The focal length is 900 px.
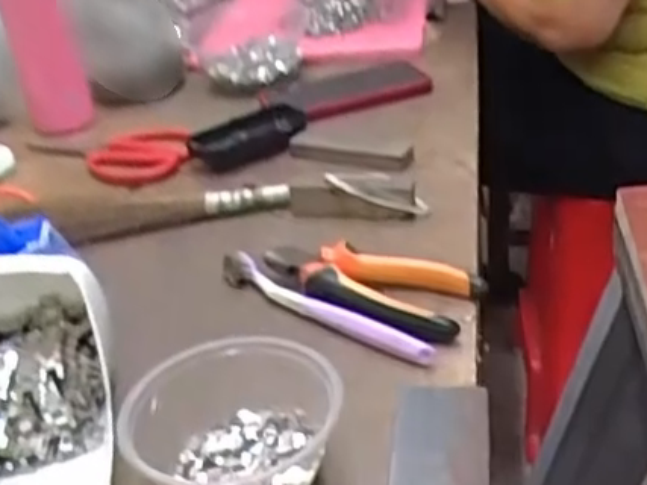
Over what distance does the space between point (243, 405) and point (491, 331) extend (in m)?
1.39

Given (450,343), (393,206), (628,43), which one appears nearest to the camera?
(450,343)

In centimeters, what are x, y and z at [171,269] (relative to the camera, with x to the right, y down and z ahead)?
(-11.1, 1.9, 66.6)

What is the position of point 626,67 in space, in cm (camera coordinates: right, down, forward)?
(37.6, -21.7, 111.1)

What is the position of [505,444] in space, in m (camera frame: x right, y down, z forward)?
(0.291, 0.323, 1.436)

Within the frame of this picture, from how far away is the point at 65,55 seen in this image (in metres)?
0.89

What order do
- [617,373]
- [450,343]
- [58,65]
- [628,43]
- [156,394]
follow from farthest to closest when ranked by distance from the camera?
1. [628,43]
2. [58,65]
3. [617,373]
4. [450,343]
5. [156,394]

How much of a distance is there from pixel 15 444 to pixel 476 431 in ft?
0.80

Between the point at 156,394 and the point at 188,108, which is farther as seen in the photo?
the point at 188,108

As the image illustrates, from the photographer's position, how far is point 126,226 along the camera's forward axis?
2.314 ft

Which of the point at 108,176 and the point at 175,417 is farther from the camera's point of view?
the point at 108,176

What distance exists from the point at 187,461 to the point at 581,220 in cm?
91.0

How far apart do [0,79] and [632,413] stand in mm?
721

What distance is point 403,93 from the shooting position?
2.972ft

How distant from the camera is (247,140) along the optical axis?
2.638ft

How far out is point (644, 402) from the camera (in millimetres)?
845

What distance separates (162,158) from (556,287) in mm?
725

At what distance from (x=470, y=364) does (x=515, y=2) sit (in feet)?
2.16

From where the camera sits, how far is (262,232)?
27.55 inches

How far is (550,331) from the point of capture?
1.37 meters

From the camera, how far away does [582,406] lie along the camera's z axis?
0.84m

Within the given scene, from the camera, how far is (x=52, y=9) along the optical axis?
0.86m

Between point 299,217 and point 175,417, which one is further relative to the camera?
point 299,217
